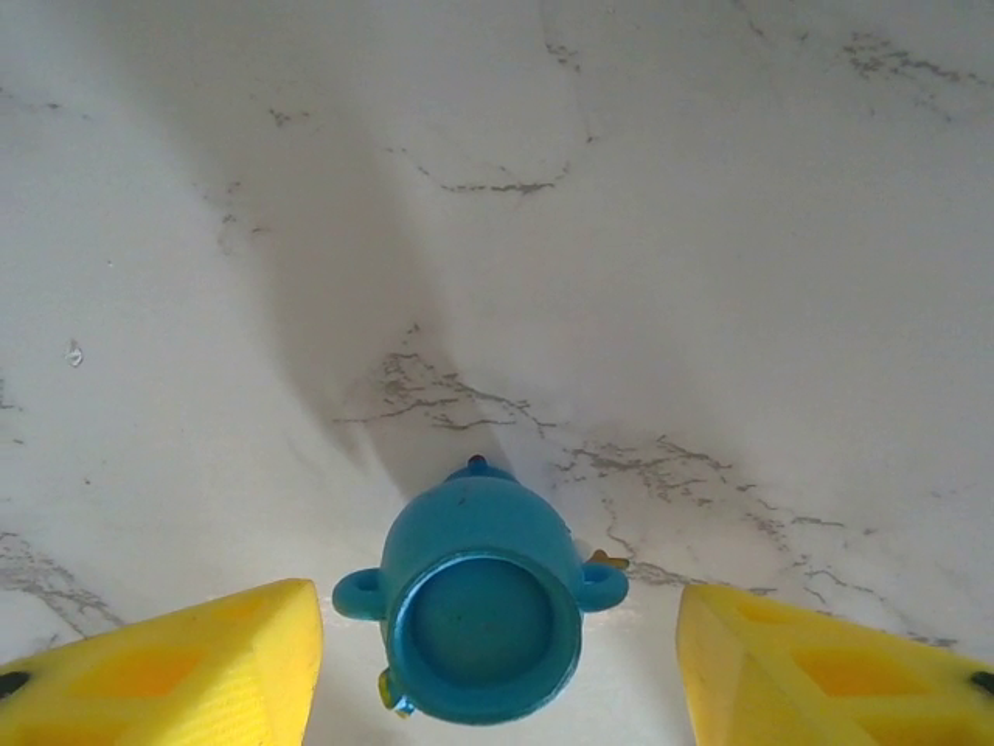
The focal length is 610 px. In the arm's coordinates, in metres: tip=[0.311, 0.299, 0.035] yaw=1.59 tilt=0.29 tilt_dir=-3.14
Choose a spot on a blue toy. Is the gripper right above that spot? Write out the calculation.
Blue toy: at (483, 580)
Spot straight below the gripper: (500, 614)
Offset right in the picture ≈ -0.002 m
Offset up in the picture ≈ 0.014 m
Picture right, in the arm's axes = (cos(yaw), sin(yaw)) = (cos(1.59), sin(1.59)) = (-0.019, 1.000)
Picture up, in the arm's axes = (-sin(yaw), cos(yaw)) = (-1.000, -0.019)
Move = offset right * picture right + offset up * picture up = -0.002 * (-0.019, 1.000) + 0.014 * (-1.000, -0.019) = (-0.014, -0.002) m
New position = tip + move = (0.311, 0.299) + (-0.014, -0.002) = (0.297, 0.297) m
Length of the move = sqrt((-0.014)^2 + (-0.002)^2) = 0.014 m
Lined up (within 0.02 m)? 0.014 < 0.02, so yes
